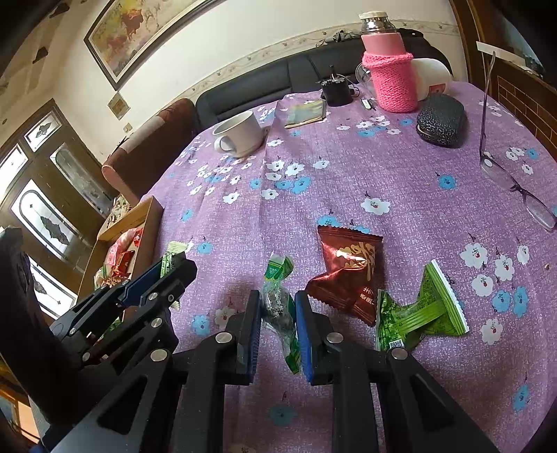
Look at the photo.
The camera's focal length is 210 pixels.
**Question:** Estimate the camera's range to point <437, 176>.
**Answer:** 0.169 metres

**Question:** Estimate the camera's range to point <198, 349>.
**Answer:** 0.071 metres

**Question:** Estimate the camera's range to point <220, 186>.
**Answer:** 0.323 metres

